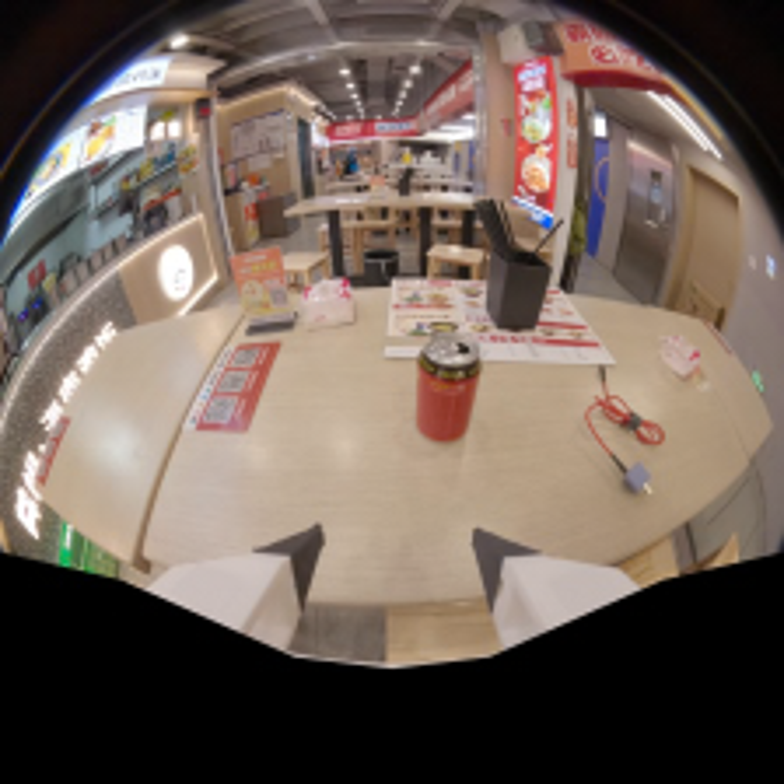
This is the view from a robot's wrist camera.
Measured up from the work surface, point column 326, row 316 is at 23 mm.
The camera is 286 mm above the work surface.
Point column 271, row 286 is 82 mm above the work surface.
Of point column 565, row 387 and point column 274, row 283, point column 274, row 283 is higher.
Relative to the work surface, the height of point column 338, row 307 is 37 mm.
